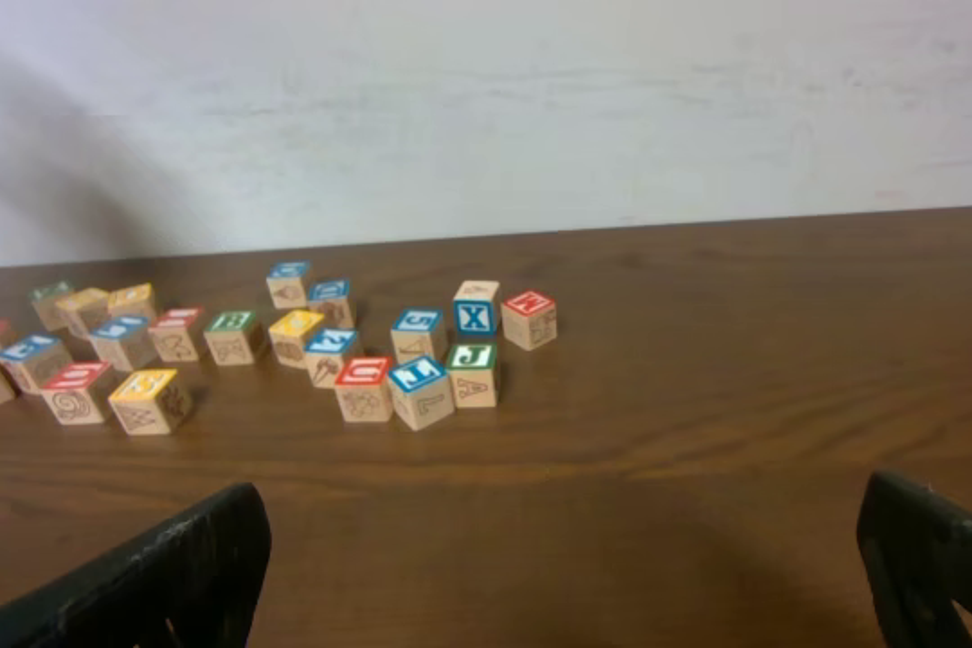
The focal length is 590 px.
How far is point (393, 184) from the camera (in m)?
0.589
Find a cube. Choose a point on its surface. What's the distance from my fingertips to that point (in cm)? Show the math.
Where the fingertips would meet: at (551, 535), depth ≈ 9.5 cm
Cube: at (152, 404), depth ≈ 35.9 cm
Forward = object depth - fingertip depth = 35.9 - 9.5 = 26.4 cm
Right of the fingertips ≈ -24.8 cm
Down from the fingertips ≈ 1.6 cm
Straight-line distance = sqrt(forward^2 + right^2 + down^2) = sqrt(26.4^2 + (-24.8)^2 + 1.6^2) = 36.3 cm
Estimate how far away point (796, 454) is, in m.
0.328
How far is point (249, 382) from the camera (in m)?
0.420
